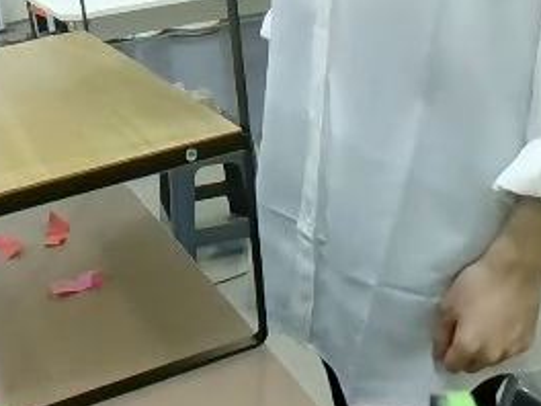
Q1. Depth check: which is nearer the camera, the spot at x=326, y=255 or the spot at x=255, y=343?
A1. the spot at x=255, y=343

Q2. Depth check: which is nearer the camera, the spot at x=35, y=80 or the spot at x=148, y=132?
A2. the spot at x=148, y=132

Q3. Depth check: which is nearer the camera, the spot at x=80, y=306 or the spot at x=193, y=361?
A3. the spot at x=193, y=361

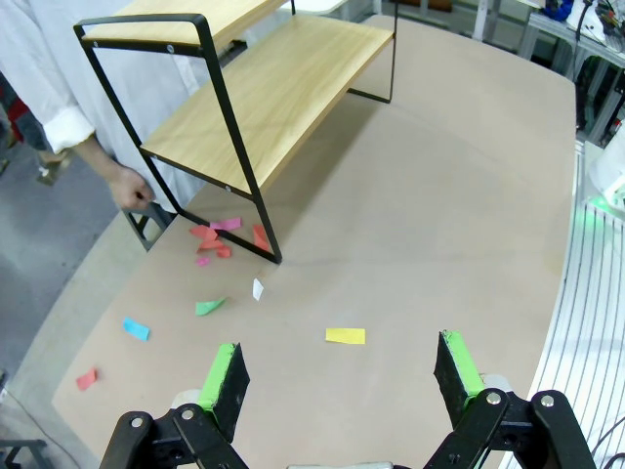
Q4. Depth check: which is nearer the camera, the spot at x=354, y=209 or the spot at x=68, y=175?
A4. the spot at x=354, y=209

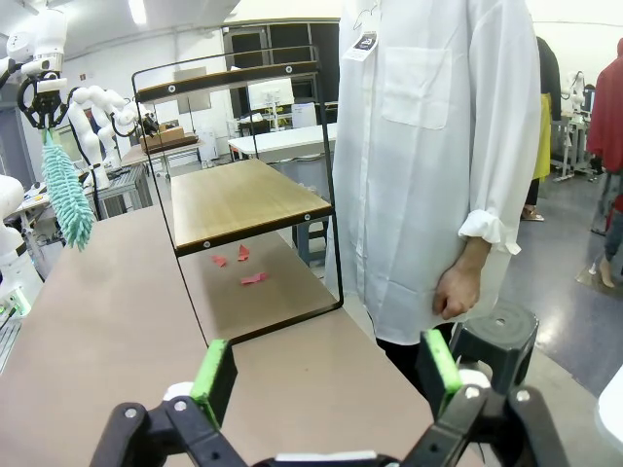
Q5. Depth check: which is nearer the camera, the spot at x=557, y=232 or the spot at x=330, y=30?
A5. the spot at x=557, y=232

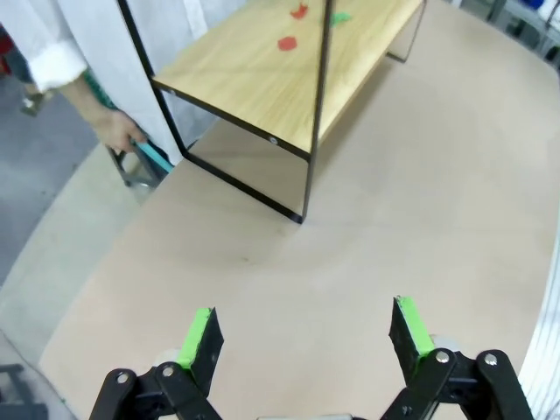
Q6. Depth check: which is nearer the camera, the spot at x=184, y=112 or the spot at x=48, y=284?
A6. the spot at x=184, y=112

